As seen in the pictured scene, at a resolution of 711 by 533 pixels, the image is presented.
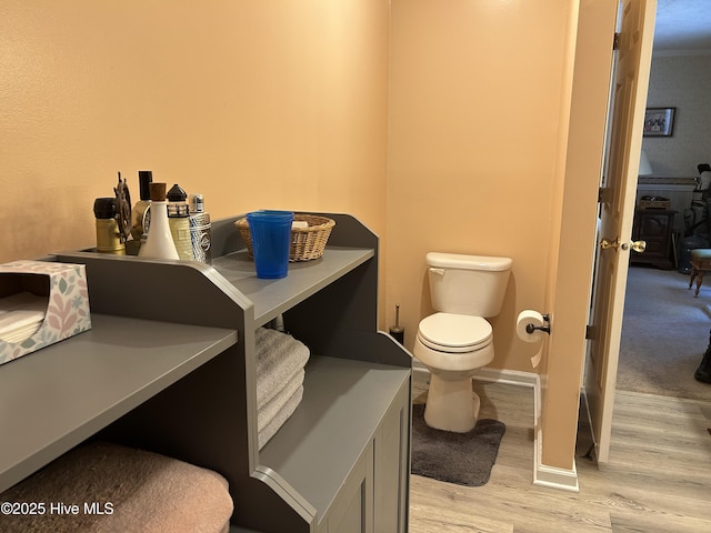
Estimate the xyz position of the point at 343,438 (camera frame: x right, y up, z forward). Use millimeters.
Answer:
(-24, -360, 1130)

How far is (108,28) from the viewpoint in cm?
105

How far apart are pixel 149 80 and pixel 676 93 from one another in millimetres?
6918

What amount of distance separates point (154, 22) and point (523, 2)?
2139 mm

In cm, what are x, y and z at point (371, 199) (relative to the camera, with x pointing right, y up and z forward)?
(8, 35, 278)

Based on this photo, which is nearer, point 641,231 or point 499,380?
point 499,380

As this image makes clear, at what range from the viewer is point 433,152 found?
2.96 meters

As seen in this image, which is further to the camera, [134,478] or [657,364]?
[657,364]

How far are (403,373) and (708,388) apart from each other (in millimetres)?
2551

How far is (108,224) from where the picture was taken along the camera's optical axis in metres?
0.94

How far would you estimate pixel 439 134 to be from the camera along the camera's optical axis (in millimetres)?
2936

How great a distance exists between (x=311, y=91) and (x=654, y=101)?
19.9 feet

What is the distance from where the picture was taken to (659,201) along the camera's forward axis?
6246mm

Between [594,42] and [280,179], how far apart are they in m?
1.20

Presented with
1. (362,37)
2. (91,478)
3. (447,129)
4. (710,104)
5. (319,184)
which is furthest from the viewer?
(710,104)

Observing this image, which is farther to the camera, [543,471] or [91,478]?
[543,471]

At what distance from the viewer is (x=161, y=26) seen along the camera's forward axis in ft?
3.89

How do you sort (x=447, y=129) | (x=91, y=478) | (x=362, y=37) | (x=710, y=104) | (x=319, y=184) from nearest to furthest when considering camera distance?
(x=91, y=478)
(x=319, y=184)
(x=362, y=37)
(x=447, y=129)
(x=710, y=104)

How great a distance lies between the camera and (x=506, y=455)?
236 cm

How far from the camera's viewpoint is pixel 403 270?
317 centimetres

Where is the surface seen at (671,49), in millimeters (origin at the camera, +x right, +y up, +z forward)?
(3669, 2521, 6254)

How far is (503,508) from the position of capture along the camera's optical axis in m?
2.03

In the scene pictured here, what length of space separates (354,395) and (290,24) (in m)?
1.20
